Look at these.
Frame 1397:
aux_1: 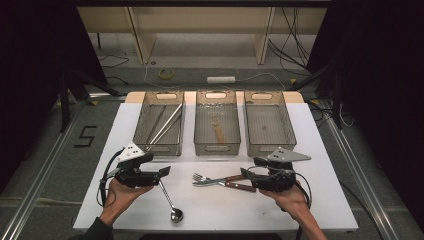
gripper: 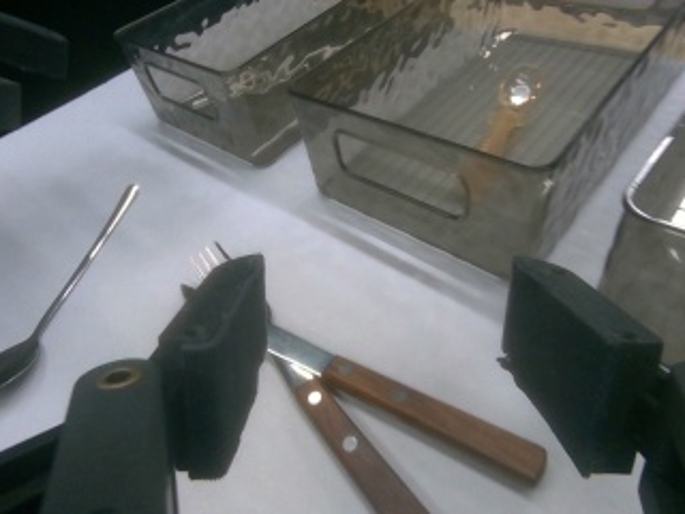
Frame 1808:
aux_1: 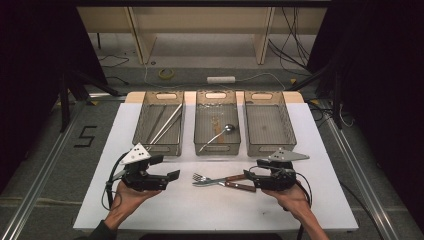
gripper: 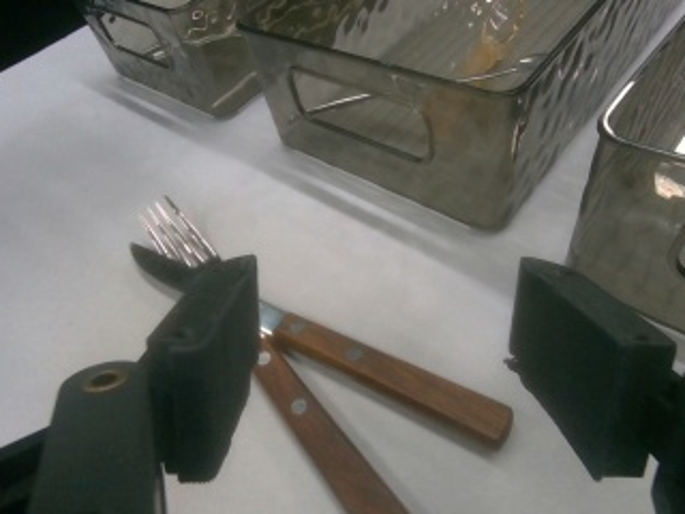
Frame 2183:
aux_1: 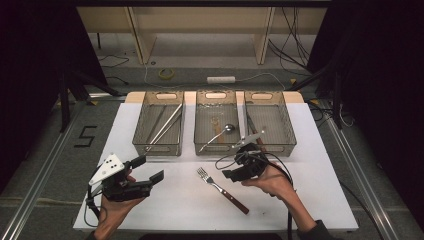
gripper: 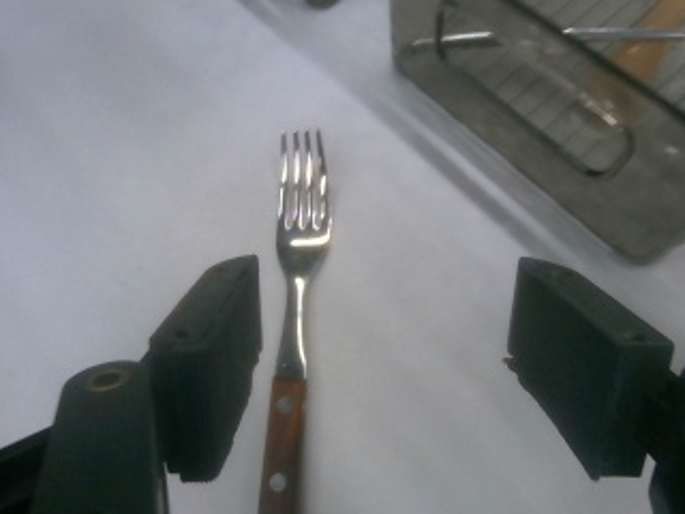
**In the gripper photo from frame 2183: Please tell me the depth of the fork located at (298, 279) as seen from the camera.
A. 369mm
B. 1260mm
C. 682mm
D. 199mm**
D. 199mm

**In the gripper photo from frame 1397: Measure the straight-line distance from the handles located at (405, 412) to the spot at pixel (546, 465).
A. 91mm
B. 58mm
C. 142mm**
B. 58mm

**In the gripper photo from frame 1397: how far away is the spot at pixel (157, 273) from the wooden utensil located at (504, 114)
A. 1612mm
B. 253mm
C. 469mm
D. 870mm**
B. 253mm

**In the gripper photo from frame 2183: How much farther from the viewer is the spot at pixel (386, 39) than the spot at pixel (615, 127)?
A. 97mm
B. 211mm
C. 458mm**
A. 97mm

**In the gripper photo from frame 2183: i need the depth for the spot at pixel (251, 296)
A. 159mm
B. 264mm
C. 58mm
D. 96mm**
D. 96mm

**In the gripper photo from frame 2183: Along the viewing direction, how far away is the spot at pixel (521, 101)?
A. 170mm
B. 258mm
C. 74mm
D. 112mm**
A. 170mm

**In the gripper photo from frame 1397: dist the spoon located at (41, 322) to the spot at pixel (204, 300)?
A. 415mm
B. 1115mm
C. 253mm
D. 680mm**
C. 253mm

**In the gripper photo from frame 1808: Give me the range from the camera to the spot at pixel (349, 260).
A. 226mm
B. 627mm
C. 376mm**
A. 226mm

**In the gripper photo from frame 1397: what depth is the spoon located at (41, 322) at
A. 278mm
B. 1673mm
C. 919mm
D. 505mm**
A. 278mm

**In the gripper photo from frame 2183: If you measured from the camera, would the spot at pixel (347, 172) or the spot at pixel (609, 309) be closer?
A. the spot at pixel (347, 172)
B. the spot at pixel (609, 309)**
B. the spot at pixel (609, 309)

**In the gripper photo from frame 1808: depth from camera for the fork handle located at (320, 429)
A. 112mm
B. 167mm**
B. 167mm

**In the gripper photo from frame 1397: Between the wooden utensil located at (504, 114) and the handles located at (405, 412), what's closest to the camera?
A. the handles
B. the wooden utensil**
A. the handles

